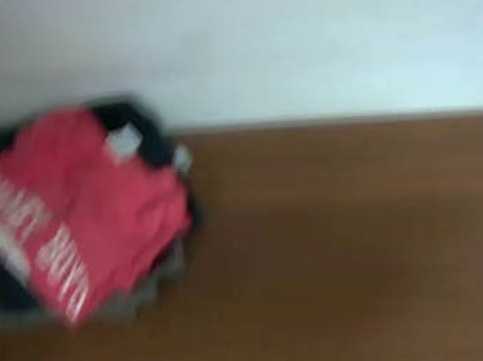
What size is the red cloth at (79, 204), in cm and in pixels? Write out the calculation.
Real size: about 19.1 cm
Edge pixels: (15, 273), (120, 161)
Size in the image = sqrt((120 - 15)^2 + (273 - 161)^2) = 154 px
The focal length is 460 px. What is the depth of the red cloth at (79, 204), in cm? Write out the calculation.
Depth = focal length * real size / size in the image = 460 * 19.1 / 154 = 57.1 cm
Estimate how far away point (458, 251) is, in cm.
61.7
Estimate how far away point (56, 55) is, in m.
0.59
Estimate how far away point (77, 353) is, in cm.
57.9
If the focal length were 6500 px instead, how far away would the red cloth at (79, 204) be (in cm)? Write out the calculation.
Depth = focal length * real size / size in the image = 6500 * 19.1 / 154 = 806.2 cm
